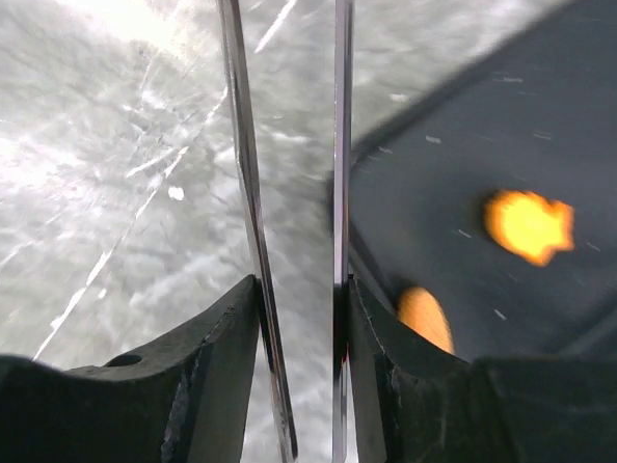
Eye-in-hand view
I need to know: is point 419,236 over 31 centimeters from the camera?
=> Nope
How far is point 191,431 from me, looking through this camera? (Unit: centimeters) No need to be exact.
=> 7 centimeters.
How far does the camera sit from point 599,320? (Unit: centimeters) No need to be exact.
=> Point 599,320 sits about 29 centimeters away.
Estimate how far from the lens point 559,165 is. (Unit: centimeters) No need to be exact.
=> Close to 25 centimeters.
